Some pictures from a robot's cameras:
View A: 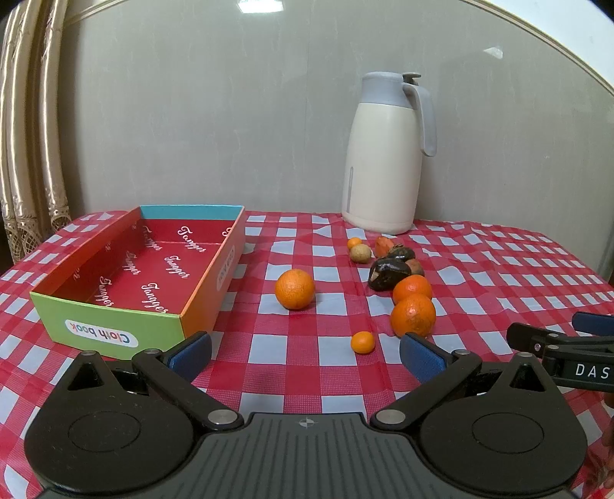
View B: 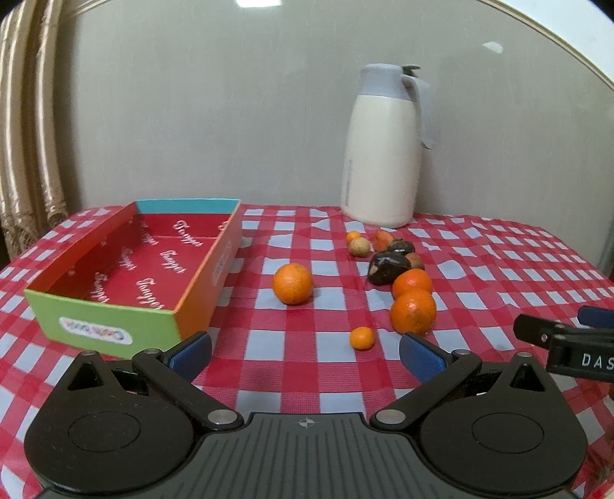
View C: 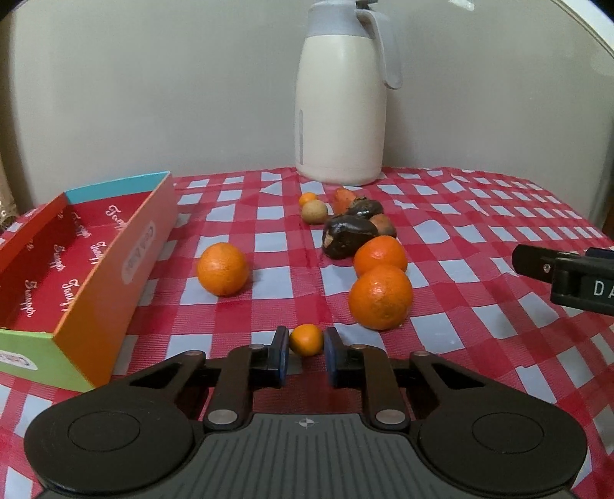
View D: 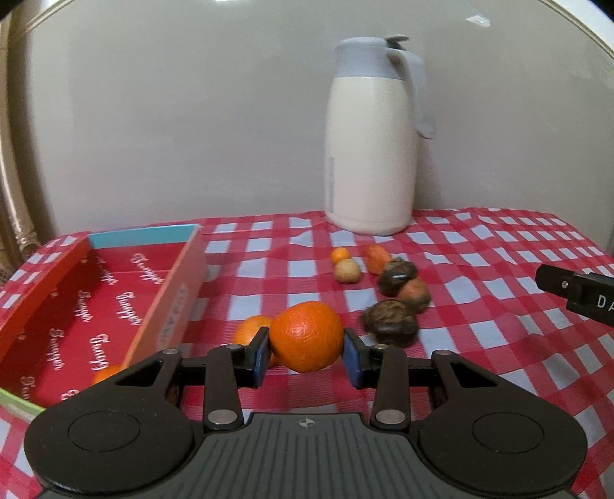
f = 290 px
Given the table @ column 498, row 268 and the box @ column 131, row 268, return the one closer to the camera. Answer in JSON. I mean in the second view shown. {"value": "box"}
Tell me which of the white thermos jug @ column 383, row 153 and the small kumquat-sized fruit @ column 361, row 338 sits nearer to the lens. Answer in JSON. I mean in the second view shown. {"value": "small kumquat-sized fruit"}
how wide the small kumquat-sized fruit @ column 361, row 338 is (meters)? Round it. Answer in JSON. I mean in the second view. {"value_m": 0.02}
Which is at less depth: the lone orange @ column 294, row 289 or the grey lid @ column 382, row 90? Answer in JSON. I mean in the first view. {"value": "lone orange"}
